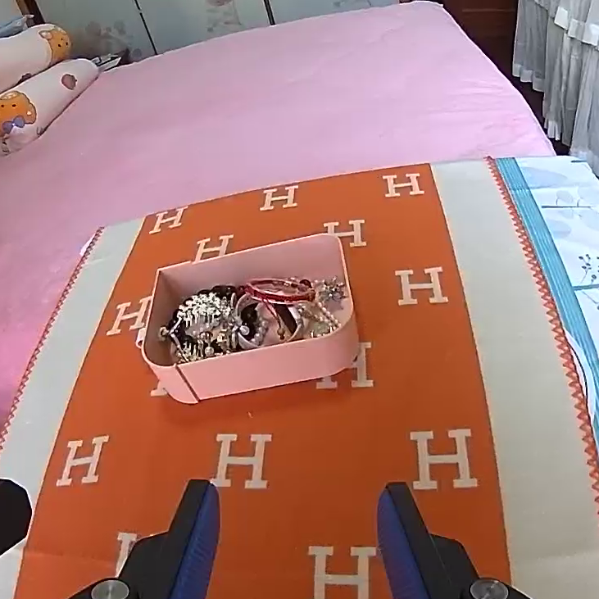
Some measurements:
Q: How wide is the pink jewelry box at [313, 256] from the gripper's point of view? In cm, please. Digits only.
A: 19.2
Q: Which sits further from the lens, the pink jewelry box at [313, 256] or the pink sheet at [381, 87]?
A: pink sheet
